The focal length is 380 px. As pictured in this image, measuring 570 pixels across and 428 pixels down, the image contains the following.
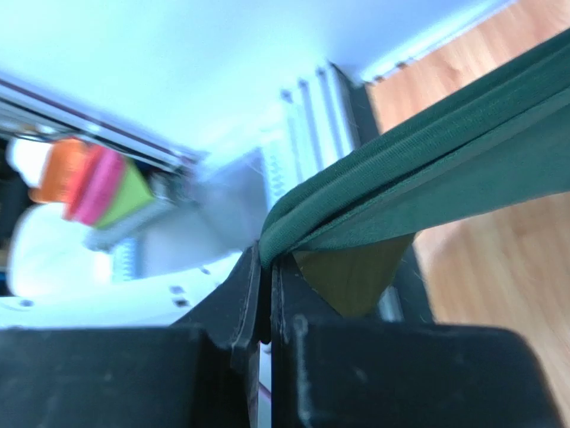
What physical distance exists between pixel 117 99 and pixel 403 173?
1.602ft

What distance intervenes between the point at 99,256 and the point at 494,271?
739mm

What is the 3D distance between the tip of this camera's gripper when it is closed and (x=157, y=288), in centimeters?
12.4

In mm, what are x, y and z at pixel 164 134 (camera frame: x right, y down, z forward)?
(-187, -124, 584)

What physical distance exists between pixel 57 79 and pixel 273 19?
0.277 meters

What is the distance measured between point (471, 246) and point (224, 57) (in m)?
0.353

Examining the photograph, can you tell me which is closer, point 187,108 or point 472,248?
point 472,248

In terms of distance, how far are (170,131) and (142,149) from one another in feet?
0.170

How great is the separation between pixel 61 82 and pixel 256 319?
503mm

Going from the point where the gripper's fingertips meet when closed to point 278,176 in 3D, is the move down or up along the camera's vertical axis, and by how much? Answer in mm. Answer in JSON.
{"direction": "up", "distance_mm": 66}

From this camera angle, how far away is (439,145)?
0.118 meters

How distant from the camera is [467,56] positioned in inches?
15.39

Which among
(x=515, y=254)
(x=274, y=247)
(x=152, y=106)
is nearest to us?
(x=274, y=247)

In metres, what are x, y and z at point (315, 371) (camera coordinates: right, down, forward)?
(0.003, 0.013, 0.032)

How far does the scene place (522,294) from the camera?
31.5 centimetres

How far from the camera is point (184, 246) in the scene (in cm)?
61.1

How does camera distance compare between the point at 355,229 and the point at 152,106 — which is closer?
the point at 355,229

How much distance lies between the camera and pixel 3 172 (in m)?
2.850

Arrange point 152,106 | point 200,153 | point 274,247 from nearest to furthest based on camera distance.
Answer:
point 274,247 → point 152,106 → point 200,153

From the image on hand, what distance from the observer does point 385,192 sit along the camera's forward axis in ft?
0.414

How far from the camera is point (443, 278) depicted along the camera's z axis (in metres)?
0.355

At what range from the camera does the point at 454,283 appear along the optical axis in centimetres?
34.8

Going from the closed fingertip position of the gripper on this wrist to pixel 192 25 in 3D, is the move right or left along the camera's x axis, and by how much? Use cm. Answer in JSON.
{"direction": "left", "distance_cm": 9.7}

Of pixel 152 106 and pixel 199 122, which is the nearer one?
pixel 152 106

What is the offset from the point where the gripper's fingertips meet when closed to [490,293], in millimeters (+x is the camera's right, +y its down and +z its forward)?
(181, 50, 180)

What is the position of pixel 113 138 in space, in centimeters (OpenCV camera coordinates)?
(-25.2, -11.1, 54.8)

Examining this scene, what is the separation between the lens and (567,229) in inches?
12.07
